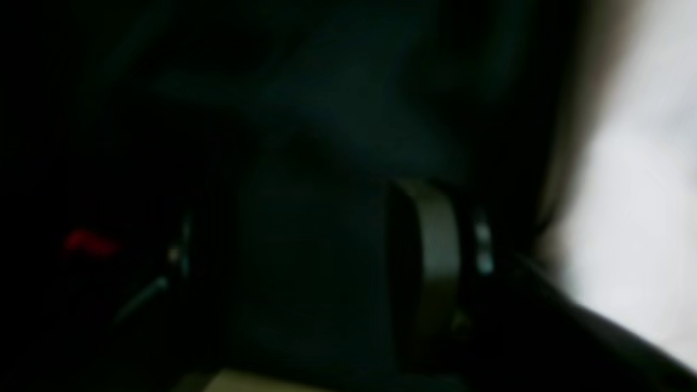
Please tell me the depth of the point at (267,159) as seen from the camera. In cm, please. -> 20.0 centimeters
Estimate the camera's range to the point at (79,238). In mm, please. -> 223 millimeters
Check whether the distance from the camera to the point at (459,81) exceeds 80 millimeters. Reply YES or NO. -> YES
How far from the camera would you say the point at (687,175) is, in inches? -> 7.0 inches
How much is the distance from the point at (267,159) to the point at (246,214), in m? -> 0.027 meters
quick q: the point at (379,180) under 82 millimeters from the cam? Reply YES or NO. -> NO
